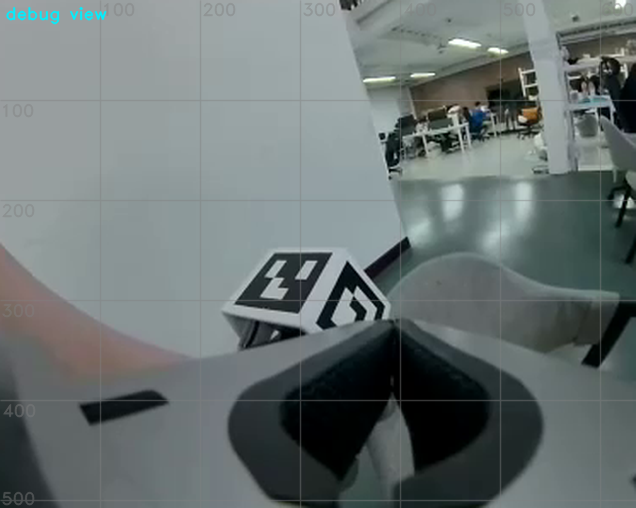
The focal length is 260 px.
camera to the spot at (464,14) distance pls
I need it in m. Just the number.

2.4

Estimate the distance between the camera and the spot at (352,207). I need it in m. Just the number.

1.6

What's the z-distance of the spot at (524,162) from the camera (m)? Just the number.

2.7

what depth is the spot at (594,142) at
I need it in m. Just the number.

1.5

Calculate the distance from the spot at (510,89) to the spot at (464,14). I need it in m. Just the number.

3.0

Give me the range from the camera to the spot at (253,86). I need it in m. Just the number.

1.1

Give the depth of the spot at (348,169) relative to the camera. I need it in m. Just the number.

1.5

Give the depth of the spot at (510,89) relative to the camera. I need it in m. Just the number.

4.1

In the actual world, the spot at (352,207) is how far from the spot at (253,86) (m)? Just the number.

0.9

